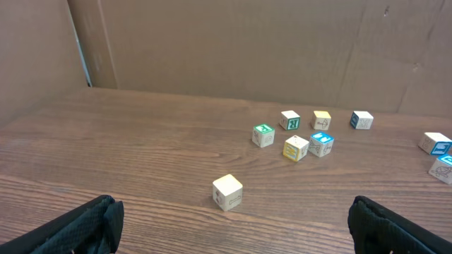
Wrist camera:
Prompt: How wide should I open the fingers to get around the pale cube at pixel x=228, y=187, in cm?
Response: Around 4.4 centimeters

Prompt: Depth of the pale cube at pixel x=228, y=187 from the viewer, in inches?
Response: Around 11.6 inches

